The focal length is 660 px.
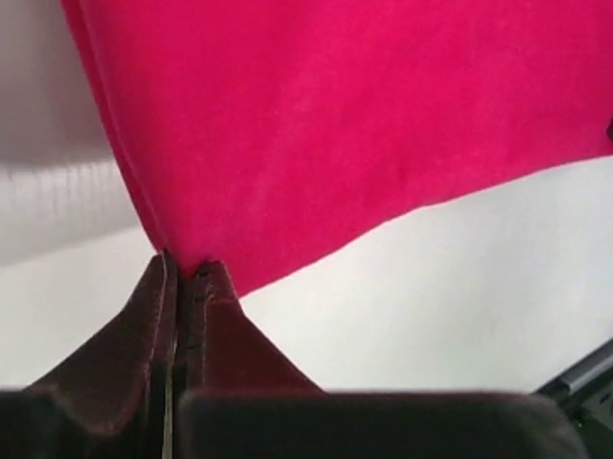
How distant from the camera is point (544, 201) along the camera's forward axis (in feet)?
1.29

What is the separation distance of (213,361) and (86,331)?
0.470 ft

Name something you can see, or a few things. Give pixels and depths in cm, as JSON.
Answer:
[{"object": "cloth", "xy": [323, 14], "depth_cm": 18.5}]

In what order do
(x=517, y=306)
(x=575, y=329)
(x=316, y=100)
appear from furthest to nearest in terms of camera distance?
1. (x=575, y=329)
2. (x=517, y=306)
3. (x=316, y=100)

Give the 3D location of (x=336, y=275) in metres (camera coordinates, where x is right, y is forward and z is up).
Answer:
(0.012, 0.293, -0.020)

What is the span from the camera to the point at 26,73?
16.8 centimetres

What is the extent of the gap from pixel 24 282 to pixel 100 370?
125 millimetres

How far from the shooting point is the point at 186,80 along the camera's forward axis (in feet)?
0.52

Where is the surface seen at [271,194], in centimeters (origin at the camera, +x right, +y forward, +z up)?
(-1.0, 17.9, 0.9)

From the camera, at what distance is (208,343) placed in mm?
93

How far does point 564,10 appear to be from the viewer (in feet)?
0.82

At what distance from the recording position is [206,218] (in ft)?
0.53

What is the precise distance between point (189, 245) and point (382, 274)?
173mm

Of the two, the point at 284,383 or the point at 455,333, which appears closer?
the point at 284,383

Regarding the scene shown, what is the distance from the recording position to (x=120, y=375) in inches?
3.17

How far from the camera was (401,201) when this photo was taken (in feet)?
0.72

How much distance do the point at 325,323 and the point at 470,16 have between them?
0.473 ft

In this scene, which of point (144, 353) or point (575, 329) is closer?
point (144, 353)
